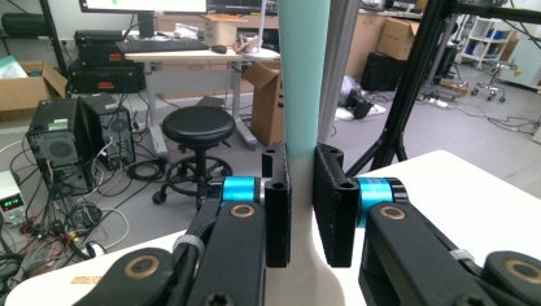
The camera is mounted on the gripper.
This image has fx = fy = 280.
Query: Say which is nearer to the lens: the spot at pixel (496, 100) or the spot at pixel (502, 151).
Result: The spot at pixel (502, 151)
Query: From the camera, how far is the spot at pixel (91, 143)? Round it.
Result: Approx. 1.4 meters
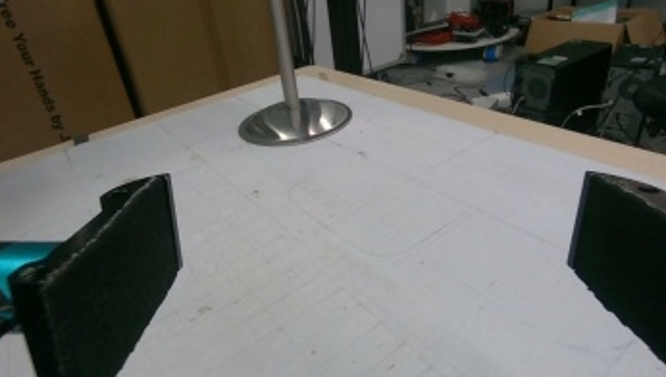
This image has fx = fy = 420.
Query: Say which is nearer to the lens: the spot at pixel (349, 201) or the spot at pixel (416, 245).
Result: The spot at pixel (416, 245)
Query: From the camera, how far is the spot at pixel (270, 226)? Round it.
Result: Approx. 0.4 meters
